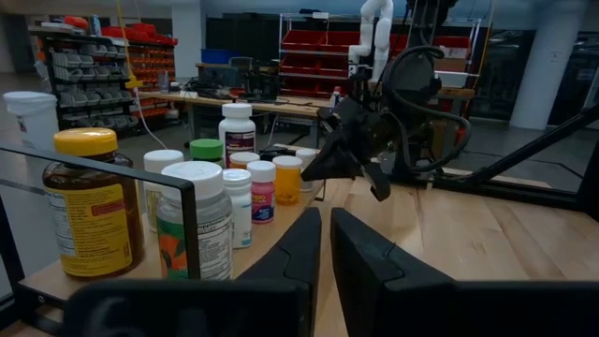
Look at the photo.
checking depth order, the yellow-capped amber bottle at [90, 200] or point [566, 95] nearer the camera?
the yellow-capped amber bottle at [90, 200]
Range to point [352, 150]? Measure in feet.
1.4 ft
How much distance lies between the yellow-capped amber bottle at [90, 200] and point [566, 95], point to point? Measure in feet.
19.0 ft
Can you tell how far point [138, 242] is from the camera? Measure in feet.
1.0 ft
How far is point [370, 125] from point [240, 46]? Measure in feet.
14.2 ft
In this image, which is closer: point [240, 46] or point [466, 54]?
point [466, 54]
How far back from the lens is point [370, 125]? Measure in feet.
1.3 ft
